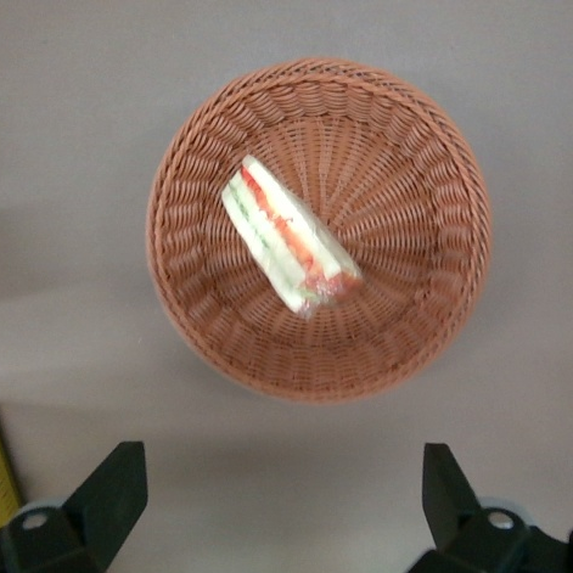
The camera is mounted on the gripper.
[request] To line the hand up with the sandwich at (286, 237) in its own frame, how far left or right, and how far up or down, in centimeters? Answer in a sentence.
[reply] The sideways and vertical offset from the gripper's axis to the sandwich at (286, 237) is 1.4 cm to the left and 6.5 cm up.
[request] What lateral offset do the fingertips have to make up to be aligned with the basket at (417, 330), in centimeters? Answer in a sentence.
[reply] The off-center distance of the basket at (417, 330) from the gripper centerline is 10.2 cm to the right.
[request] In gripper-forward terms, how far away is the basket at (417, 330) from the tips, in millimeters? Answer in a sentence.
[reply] Ignoring sideways offset, the basket at (417, 330) is ahead of the fingertips along the approach axis by 277 mm.
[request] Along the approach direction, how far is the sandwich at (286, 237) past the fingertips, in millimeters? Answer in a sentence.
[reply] The forward distance from the fingertips along the gripper's pointing direction to the sandwich at (286, 237) is 201 mm.
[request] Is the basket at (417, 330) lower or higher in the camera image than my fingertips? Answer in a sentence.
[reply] The basket at (417, 330) is higher in the camera image.
